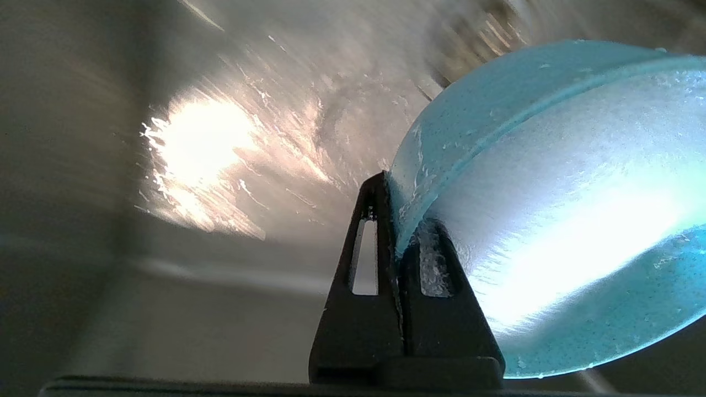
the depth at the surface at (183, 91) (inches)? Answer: 10.5 in
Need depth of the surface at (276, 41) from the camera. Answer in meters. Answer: 0.266 m
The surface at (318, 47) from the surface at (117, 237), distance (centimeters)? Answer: 22.5 cm
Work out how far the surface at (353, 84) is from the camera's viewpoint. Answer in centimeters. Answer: 29.5 cm
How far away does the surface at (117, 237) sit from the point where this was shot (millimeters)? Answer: 293 mm
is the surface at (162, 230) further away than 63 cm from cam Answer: no
